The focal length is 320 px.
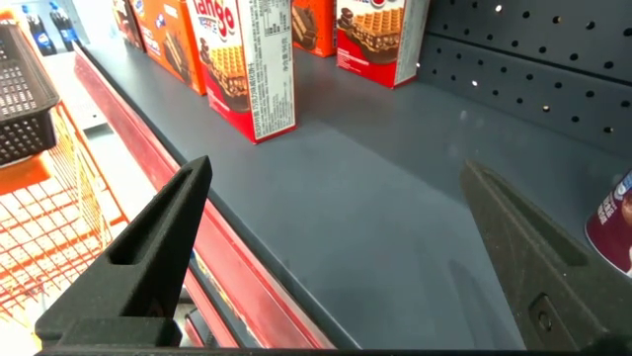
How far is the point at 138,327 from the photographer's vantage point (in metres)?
0.060

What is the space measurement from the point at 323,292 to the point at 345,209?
68mm

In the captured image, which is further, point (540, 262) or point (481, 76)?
point (481, 76)

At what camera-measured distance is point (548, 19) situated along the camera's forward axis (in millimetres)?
290

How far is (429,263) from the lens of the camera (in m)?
0.197

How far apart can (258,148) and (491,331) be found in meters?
0.218

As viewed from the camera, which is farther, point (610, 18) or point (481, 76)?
point (481, 76)

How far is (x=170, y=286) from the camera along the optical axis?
0.087m

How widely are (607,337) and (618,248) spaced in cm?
18.5

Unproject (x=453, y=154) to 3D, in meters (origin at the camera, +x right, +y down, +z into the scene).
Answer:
(0.123, -0.020, 0.285)

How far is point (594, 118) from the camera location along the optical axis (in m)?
0.293

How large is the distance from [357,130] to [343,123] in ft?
0.062

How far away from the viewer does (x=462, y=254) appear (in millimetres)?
202

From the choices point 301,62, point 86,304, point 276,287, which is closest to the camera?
point 86,304

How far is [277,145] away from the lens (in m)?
0.294

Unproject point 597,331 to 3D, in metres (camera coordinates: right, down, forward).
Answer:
(0.056, 0.030, 0.063)

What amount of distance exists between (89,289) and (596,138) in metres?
0.391

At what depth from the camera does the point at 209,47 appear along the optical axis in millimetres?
293

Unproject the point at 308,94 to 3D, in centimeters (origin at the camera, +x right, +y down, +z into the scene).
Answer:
(-0.7, -9.8, 38.2)

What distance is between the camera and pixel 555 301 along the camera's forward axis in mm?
74

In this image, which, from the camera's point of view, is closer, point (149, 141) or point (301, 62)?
point (149, 141)

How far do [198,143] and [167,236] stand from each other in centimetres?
22.8

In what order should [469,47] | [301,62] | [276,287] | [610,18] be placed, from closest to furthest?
[276,287], [610,18], [469,47], [301,62]
